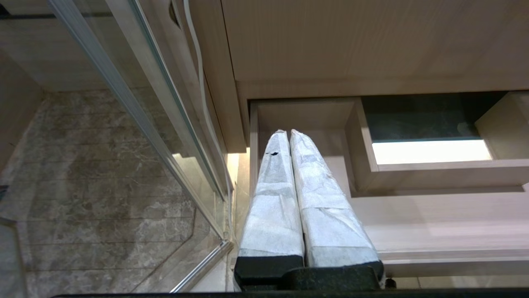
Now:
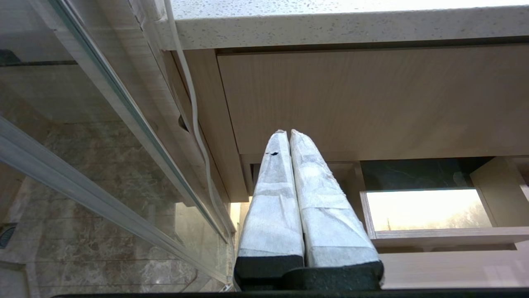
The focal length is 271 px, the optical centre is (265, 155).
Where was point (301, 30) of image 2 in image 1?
out of view
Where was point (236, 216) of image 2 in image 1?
[234, 172]
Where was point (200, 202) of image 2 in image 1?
[195, 131]
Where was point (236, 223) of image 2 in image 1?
[234, 182]
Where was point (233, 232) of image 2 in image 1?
[232, 190]
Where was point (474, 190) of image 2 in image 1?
[481, 140]
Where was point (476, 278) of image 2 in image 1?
[484, 218]
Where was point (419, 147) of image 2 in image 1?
[423, 74]
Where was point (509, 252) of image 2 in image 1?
[516, 194]
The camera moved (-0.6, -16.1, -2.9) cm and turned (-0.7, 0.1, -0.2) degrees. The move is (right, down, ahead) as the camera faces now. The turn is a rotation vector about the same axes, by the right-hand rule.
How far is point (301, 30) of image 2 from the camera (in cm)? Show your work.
Same point in image 1: out of view, so can't triangulate
Depth ≈ 31.1 cm
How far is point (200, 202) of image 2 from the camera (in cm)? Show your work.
Same point in image 1: (195, 131)
Lens distortion: small
Without the rotation = (195, 131) rotated by (0.7, -0.1, 0.2) degrees = (195, 127)
Parallax in y = 127 - 202 = -75 px
Pixels from centre = 127 - 155 = -28 px
Depth = (focal length · move down - pixels from centre · move ahead) / parallax = (271 · (-16.1) - (-28) · (-2.9)) / (-75) = (-4363.1 - 81.2) / (-75) = -4444.3 / (-75) = 59.3 cm
